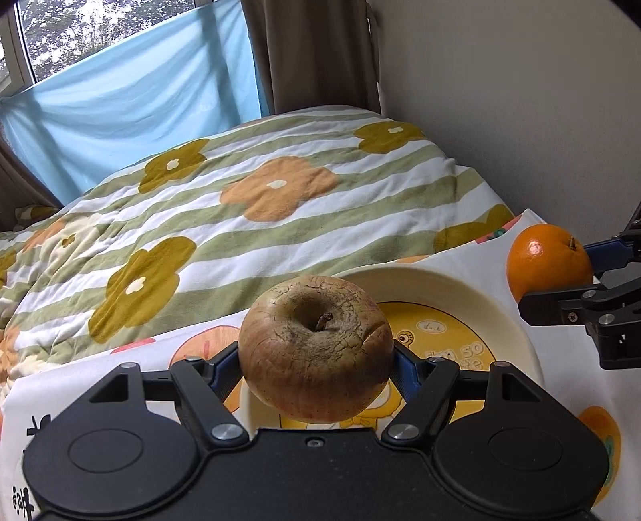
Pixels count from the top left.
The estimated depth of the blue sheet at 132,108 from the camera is 1.008 m.
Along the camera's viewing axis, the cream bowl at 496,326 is 0.188 m out.
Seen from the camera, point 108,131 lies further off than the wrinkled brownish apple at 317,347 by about 0.910 m.
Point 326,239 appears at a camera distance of 0.573 m.
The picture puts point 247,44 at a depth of 1.013 m.
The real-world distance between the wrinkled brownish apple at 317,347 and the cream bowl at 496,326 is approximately 0.155 m.
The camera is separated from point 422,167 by 0.653 m.
